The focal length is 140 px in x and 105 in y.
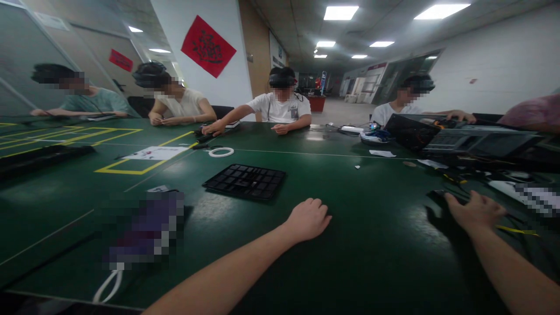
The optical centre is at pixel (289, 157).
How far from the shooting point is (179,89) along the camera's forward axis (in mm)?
1028

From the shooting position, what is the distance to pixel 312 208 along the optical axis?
12.24 inches

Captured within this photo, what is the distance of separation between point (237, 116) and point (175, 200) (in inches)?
32.34

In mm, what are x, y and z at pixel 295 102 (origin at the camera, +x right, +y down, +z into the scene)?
(48, -625, 1176)

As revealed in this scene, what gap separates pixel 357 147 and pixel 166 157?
991mm

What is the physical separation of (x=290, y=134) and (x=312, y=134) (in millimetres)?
157

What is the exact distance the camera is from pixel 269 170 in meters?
0.52

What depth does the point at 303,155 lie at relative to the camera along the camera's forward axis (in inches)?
26.31

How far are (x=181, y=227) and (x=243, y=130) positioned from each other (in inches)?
34.07

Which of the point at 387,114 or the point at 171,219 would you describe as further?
the point at 387,114

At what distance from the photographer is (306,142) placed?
32.84 inches

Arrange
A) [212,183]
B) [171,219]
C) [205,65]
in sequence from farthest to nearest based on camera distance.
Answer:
[205,65]
[212,183]
[171,219]

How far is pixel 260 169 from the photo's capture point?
529 millimetres

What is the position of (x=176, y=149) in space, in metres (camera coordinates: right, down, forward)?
(-0.592, -0.053, 0.711)

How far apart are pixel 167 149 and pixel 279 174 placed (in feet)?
2.13

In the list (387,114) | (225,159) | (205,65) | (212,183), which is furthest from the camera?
(205,65)

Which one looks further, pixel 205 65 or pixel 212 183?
pixel 205 65

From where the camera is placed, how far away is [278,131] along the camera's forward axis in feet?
2.85

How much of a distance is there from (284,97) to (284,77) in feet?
0.81

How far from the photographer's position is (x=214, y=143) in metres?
0.77

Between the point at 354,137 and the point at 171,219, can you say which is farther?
the point at 354,137

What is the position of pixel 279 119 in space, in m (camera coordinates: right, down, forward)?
(-0.090, -0.440, 1.217)

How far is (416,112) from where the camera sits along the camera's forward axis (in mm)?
1325
